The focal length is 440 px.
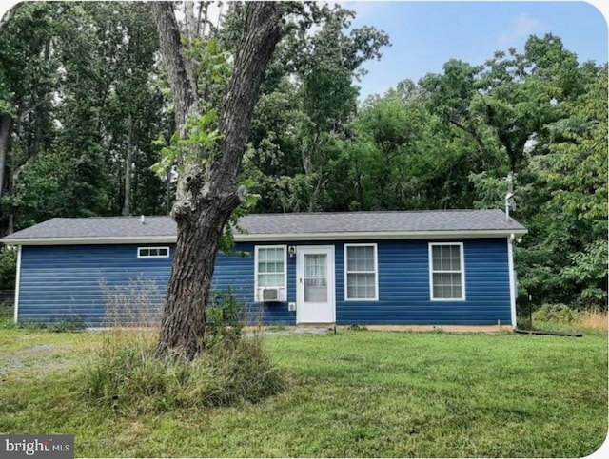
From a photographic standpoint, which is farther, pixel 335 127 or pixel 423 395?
pixel 335 127

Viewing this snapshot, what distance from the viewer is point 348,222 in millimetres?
9727

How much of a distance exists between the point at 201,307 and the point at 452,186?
1590 cm

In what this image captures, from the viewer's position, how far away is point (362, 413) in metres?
3.33

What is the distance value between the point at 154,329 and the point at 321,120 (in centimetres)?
1646

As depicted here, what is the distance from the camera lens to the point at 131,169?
20594 mm

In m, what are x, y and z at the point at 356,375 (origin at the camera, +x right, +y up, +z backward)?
(0.54, -1.52, -4.51)

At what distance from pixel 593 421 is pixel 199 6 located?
514cm

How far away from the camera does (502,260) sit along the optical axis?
8805 mm

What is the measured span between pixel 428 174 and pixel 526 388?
1475 cm

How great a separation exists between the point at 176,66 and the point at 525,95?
14.7 metres

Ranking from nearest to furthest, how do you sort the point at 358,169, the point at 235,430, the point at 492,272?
the point at 235,430
the point at 492,272
the point at 358,169

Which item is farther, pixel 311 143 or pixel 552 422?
pixel 311 143

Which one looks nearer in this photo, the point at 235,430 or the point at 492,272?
the point at 235,430

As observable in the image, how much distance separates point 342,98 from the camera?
62.4ft

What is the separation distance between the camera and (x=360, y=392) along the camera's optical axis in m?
3.90

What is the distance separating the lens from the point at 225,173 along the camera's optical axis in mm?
3965

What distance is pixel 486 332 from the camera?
8.53m

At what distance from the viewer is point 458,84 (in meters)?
16.8

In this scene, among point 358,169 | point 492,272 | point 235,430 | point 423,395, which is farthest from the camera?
point 358,169

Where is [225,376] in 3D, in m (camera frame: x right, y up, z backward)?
(-0.66, -1.22, -3.61)

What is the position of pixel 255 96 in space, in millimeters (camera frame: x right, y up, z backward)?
(-462, 1257, -4113)

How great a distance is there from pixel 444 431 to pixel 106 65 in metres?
20.9
